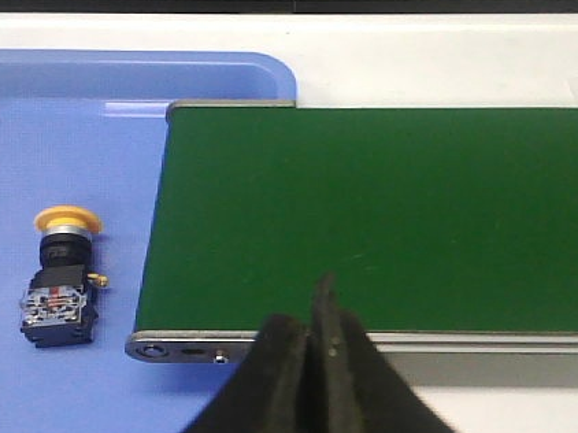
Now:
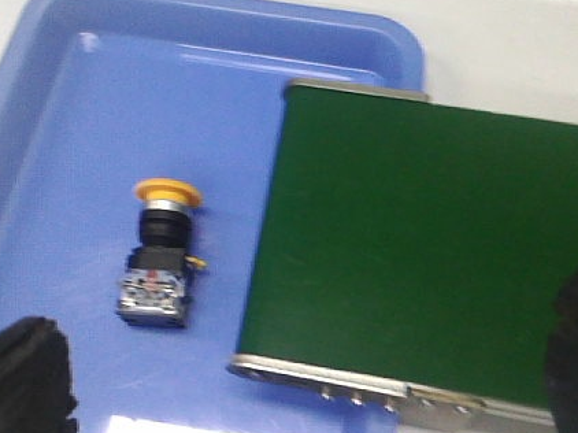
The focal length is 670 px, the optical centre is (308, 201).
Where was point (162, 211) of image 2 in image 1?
[61, 235]
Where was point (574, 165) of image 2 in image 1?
[424, 141]
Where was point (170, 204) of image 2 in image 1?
[69, 228]
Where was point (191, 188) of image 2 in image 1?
[89, 213]
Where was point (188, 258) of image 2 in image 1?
[89, 274]
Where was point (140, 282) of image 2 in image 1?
[42, 300]
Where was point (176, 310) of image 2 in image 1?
[78, 320]
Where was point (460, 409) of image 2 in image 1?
hidden
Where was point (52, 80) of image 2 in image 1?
out of view
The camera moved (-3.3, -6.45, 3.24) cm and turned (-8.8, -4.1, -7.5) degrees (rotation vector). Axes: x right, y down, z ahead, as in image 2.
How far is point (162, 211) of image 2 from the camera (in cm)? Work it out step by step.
In image 1: (61, 235)
Lens distortion: small
With the camera's turn undone = (61, 235) rotated by (8.8, 4.1, 7.5) degrees = (117, 103)
Disparity in y = 103 − 211 = -108 px
Pixels from centre = 103 − 201 = -98 px
Depth = (focal length × move down − pixels from centre × move ahead) / disparity = (670 × (-6.45) − (-98) × 3.24) / (-108) = (-4321.5 − (-317.52)) / (-108) = -4003.98 / (-108) = 37.1 cm
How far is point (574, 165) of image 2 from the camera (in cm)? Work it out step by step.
In image 1: (424, 141)
Lens distortion: small
With the camera's turn undone = (424, 141) rotated by (8.8, 4.1, 7.5) degrees = (492, 53)
Disparity in y = 53 − 165 = -112 px
Pixels from centre = 53 − 201 = -148 px
Depth = (focal length × move down − pixels from centre × move ahead) / disparity = (670 × (-6.45) − (-148) × 3.24) / (-112) = (-4321.5 − (-479.52)) / (-112) = -3841.98 / (-112) = 34.3 cm
